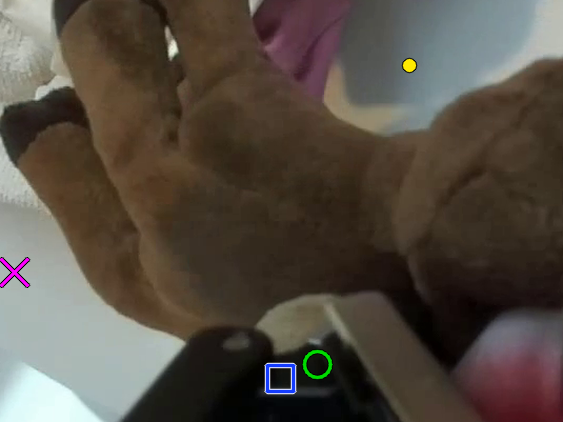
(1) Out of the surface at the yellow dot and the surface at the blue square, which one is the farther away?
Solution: surface at the yellow dot
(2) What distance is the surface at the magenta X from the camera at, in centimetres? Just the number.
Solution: 73
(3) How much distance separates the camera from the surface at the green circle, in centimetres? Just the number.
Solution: 12
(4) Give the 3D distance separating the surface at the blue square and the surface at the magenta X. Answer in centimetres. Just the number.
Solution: 66
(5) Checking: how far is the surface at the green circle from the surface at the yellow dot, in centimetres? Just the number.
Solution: 39
